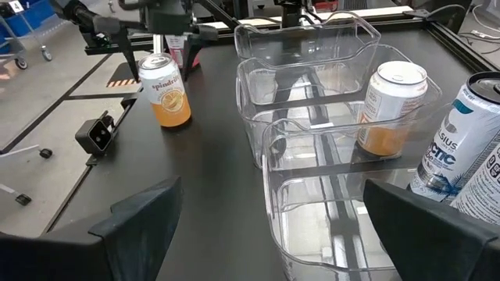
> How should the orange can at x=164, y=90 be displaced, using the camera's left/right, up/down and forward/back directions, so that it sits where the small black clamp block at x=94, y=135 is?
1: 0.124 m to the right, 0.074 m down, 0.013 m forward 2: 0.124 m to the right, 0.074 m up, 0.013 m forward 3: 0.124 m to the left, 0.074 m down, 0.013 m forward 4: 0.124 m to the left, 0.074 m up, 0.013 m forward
3
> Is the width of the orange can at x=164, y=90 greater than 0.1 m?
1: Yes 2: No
2
